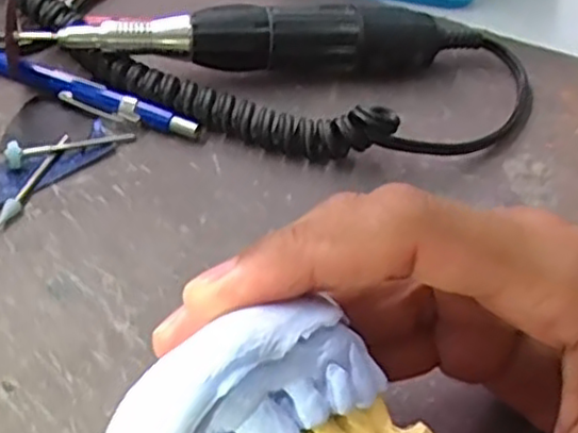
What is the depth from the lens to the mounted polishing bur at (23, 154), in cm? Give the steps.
Edges: (2, 150), (134, 141)
Actual size parallel to the image plane ≈ 4.9 cm
Size in pixels = sqrt((134 - 2)^2 + (150 - 141)^2) = 132 px
Focal length ≈ 740 px
Depth = focal length * actual size / size in pixels = 740 * 4.9 / 132 = 27.5 cm
